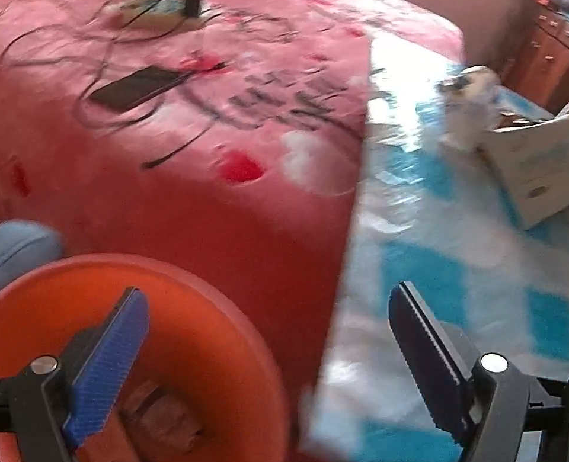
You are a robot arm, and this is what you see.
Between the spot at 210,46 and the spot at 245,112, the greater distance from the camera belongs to the spot at 210,46.
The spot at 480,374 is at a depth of 0.072 m.
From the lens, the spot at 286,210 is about 0.324 m away.
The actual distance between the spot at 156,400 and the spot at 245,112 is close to 0.338 m.
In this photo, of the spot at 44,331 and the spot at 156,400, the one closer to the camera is the spot at 44,331.
